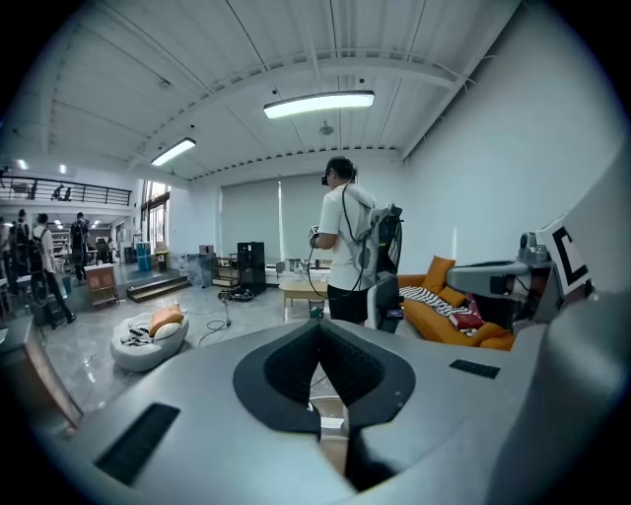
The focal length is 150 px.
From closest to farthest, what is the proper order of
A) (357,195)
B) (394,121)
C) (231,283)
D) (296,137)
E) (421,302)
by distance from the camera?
(357,195)
(421,302)
(394,121)
(296,137)
(231,283)

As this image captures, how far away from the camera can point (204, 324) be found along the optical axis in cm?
163.7

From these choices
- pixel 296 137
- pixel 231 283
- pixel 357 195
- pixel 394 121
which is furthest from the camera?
pixel 231 283

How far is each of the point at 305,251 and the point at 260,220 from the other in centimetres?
133.7

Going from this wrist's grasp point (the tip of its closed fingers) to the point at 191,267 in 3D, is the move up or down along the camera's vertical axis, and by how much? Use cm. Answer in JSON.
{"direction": "down", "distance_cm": 42.4}

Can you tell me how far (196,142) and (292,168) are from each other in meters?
2.024

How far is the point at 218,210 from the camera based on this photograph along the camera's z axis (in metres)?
3.576

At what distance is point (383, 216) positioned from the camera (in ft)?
2.505

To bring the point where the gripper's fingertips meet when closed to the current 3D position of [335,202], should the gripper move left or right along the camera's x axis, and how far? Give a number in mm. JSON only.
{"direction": "right", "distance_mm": 99}

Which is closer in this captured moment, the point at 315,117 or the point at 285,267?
the point at 315,117

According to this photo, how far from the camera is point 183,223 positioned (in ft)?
11.987

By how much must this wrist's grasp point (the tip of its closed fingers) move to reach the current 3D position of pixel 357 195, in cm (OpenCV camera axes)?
(23.0, -36.8, 72.4)

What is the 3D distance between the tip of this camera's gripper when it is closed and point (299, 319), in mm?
2104

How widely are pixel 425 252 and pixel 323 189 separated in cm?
246.7

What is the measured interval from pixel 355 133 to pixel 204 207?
4159mm

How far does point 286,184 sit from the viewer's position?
11.028 ft

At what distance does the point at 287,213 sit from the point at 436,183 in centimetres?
301.3

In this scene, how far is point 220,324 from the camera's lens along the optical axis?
1720 mm

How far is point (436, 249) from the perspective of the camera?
2.043 metres

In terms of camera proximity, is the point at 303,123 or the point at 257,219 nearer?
the point at 303,123

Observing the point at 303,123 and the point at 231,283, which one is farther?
the point at 231,283

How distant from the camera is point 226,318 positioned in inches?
74.72

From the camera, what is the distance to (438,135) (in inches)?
61.82

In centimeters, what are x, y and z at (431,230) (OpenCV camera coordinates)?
(195.3, -32.1, 217.8)

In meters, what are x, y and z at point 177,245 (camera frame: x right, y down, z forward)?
(-4.406, -0.125, 3.720)

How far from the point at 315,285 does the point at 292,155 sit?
9.209 feet

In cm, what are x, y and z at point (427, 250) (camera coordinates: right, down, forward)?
(196.7, 1.8, 230.8)
